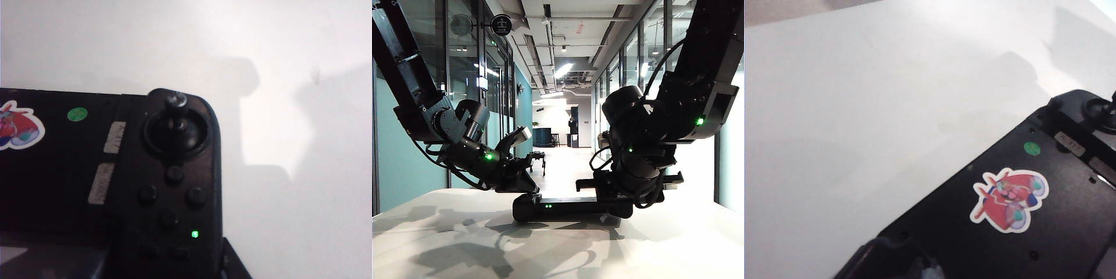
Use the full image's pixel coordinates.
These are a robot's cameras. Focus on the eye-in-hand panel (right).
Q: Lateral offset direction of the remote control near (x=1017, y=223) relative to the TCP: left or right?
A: right
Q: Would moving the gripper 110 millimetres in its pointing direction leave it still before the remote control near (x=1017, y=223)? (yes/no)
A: No
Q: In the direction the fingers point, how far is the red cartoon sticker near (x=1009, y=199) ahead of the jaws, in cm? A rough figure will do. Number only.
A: 6
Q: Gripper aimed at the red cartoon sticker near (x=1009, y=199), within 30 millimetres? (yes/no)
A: No
